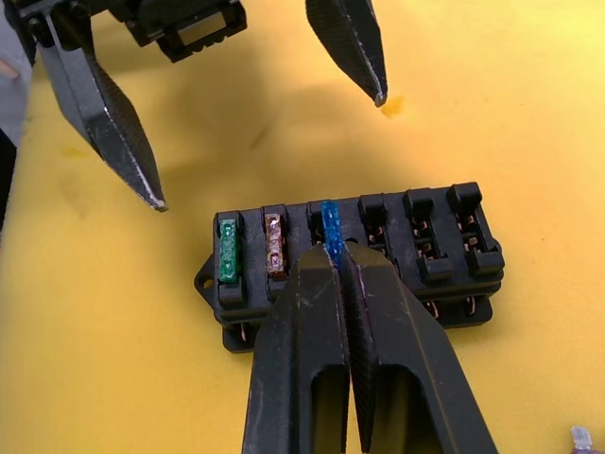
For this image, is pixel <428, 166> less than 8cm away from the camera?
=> No.
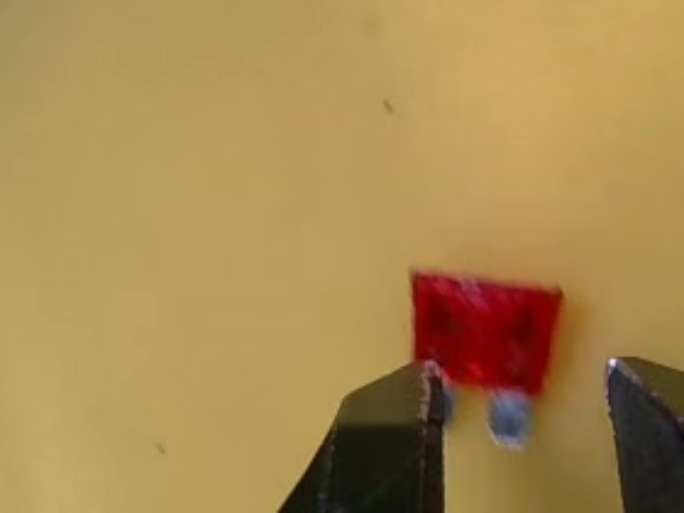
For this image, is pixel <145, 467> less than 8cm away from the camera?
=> No.
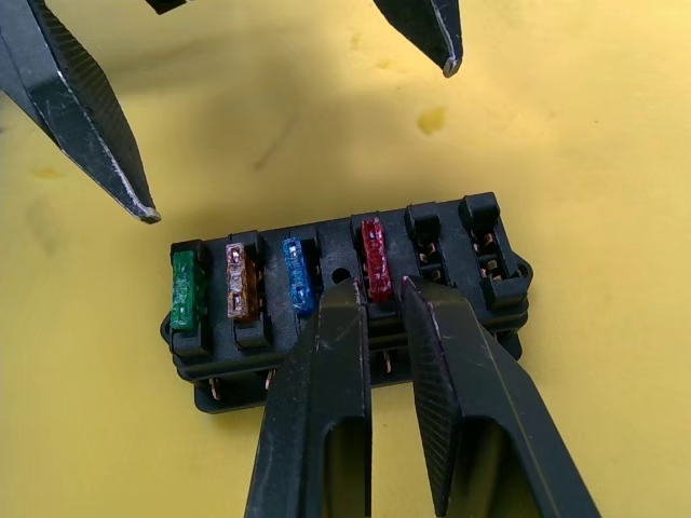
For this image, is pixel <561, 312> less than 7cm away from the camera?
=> No.
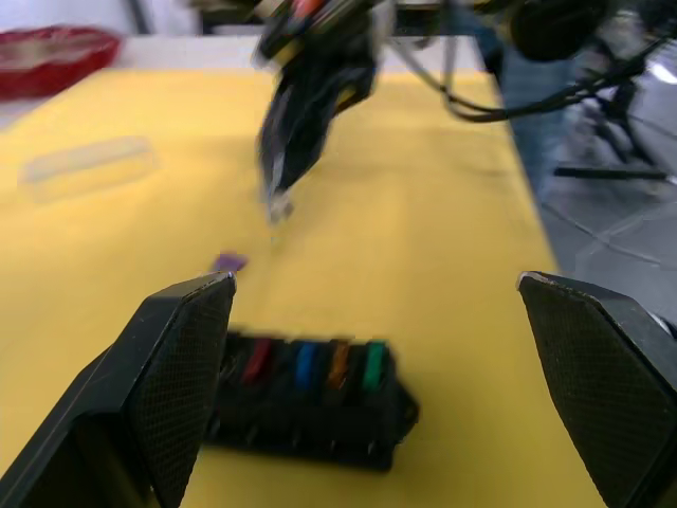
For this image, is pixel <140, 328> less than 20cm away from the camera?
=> Yes.
